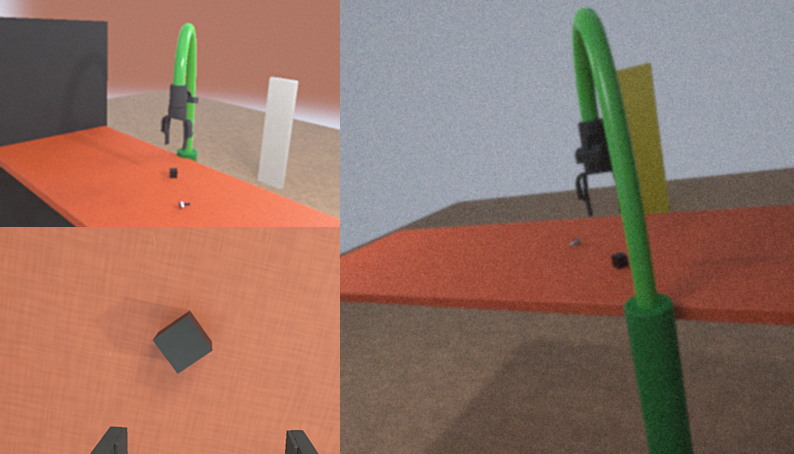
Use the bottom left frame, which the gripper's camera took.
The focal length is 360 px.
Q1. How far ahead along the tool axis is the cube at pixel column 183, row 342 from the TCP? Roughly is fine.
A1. 10 cm

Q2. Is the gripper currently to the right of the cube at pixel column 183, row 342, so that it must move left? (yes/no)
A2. yes

